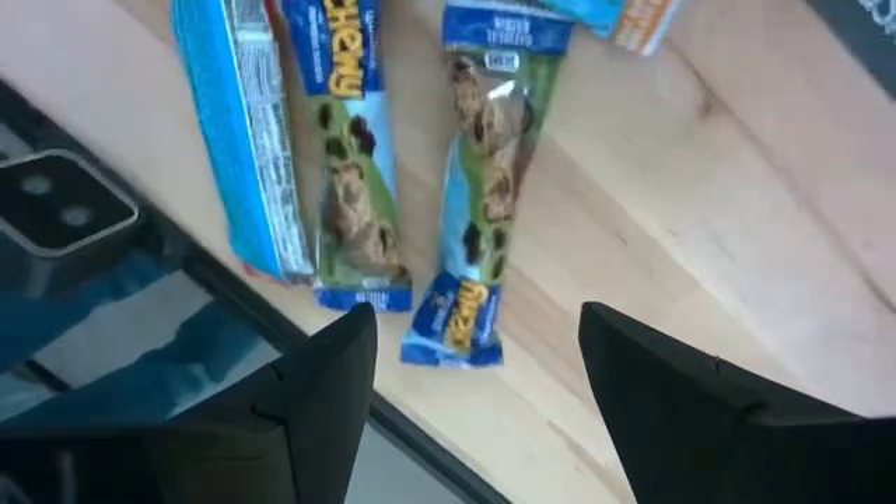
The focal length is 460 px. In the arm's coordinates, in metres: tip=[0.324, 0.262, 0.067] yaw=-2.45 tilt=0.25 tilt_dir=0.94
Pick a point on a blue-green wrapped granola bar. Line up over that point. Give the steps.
Blue-green wrapped granola bar: at (482, 210)
Where the gripper would land: (514, 240)
Offset right in the image ≈ -0.011 m
Offset up in the image ≈ 0.012 m
Image right, in the arm's axes = (cos(yaw), sin(yaw)) = (cos(-2.45), sin(-2.45)) = (-0.770, -0.638)
Image up, in the arm's axes = (-sin(yaw), cos(yaw)) = (0.638, -0.770)
Move = offset right × image right + offset up × image up = -0.011 × (-0.770, -0.638) + 0.012 × (0.638, -0.770) = (0.016, -0.002) m
New position = tip + move = (0.324, 0.262) + (0.016, -0.002) = (0.340, 0.260) m
Distance to move = √(0.016² + (-0.002)²) = 0.016 m
Lined up before the move (within 0.02 m)? 0.016 < 0.02, so yes
